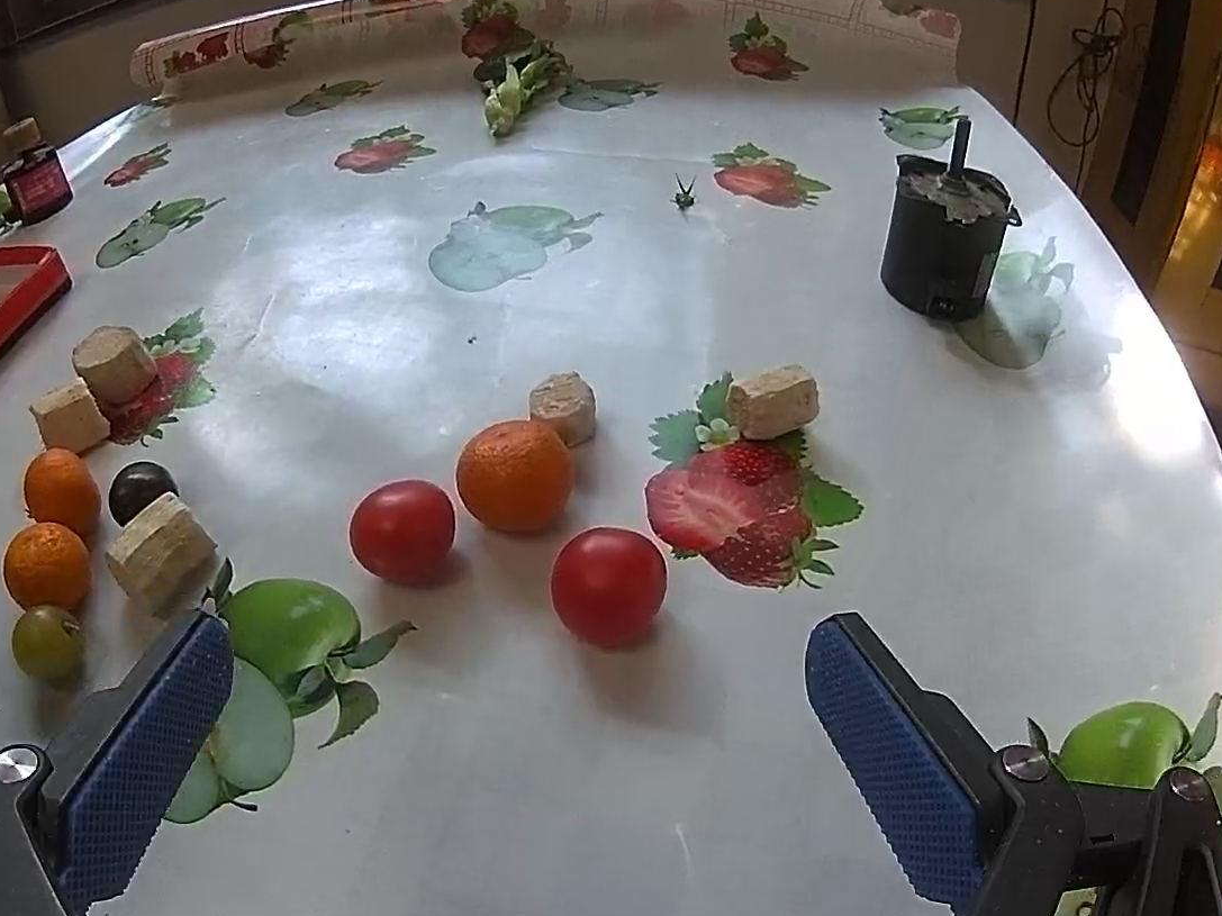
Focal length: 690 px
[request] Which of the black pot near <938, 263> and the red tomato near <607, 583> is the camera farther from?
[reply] black pot
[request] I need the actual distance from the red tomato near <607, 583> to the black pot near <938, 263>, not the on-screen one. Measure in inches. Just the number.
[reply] 9
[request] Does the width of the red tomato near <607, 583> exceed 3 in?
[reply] No.
